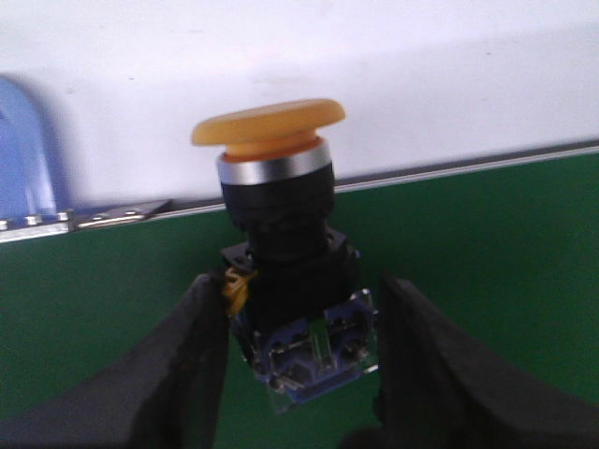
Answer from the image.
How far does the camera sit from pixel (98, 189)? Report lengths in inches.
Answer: About 10.8 inches.
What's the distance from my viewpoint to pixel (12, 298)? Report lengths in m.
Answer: I'd say 0.218 metres.
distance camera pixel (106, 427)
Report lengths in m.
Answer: 0.061 metres, roughly.
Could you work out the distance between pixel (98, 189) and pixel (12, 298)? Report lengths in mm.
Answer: I get 79 millimetres.
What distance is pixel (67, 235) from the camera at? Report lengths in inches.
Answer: Roughly 8.5 inches.
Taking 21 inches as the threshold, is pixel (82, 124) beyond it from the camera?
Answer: No.
